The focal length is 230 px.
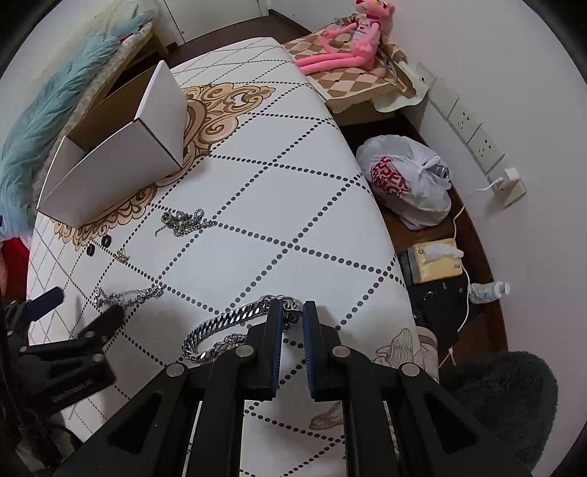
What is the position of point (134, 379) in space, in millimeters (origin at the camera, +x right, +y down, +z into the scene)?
(-131, 108, 131)

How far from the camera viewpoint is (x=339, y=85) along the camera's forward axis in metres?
0.495

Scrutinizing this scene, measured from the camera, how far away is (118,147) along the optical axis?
12.4 cm

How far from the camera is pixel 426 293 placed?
49.4 centimetres

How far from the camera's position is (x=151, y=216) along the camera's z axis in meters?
0.169

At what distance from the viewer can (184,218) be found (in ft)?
0.533

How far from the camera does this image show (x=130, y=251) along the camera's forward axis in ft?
0.534

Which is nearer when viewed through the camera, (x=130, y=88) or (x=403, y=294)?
(x=403, y=294)

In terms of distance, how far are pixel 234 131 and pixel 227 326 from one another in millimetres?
165

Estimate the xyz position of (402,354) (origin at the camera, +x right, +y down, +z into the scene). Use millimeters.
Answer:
(68, 65, 117)

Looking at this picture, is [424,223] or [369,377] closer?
[369,377]

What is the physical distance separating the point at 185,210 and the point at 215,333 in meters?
0.097

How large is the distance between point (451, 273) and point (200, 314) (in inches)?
21.70

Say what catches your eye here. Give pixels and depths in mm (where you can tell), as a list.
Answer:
- plastic bag [407,184]: 429 mm
- table [294,206]: 153 mm
- thick silver curb chain [220,327]

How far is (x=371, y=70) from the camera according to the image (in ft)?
1.668

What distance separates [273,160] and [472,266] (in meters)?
0.621

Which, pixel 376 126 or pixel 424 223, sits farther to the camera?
pixel 376 126

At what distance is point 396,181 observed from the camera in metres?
0.438
